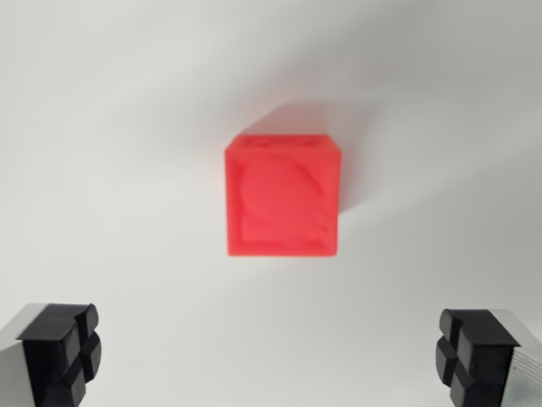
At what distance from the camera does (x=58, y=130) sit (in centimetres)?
24.4

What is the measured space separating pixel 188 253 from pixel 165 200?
36 mm

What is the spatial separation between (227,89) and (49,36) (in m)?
0.097

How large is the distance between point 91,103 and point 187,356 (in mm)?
170

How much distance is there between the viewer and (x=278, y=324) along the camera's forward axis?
0.280 m

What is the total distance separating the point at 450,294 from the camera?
0.893 feet

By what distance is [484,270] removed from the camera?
26.7 cm

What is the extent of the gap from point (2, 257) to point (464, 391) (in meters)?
0.273

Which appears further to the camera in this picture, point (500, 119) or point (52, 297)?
point (52, 297)

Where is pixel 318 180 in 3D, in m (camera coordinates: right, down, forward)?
(0.019, -0.012, 0.202)

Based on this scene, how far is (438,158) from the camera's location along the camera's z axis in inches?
9.71

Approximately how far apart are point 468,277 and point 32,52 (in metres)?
0.283

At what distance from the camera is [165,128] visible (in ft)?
0.797

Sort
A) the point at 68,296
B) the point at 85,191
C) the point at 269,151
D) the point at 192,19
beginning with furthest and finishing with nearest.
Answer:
the point at 68,296
the point at 85,191
the point at 192,19
the point at 269,151

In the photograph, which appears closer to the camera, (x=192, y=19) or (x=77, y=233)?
(x=192, y=19)

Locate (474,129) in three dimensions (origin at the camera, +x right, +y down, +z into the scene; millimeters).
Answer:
(110, -42, 241)

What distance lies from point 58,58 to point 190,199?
10.3 centimetres

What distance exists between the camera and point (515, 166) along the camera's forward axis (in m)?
0.248

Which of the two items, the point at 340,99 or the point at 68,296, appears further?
the point at 68,296

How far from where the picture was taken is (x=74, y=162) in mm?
249

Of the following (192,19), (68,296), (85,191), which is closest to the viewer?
(192,19)

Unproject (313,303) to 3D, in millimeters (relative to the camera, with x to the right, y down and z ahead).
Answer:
(23, 63, 275)

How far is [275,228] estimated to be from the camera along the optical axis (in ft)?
0.687
